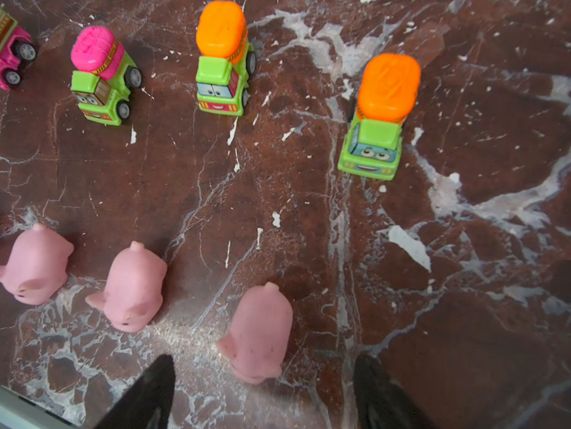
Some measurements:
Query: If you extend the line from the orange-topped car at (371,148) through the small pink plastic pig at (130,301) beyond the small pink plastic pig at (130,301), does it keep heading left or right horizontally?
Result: Left
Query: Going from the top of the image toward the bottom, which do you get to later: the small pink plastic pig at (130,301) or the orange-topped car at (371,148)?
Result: The small pink plastic pig
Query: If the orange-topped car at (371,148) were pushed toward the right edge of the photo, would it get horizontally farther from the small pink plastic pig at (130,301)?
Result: Yes
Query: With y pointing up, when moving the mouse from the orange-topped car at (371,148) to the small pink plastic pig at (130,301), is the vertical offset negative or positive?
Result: Negative
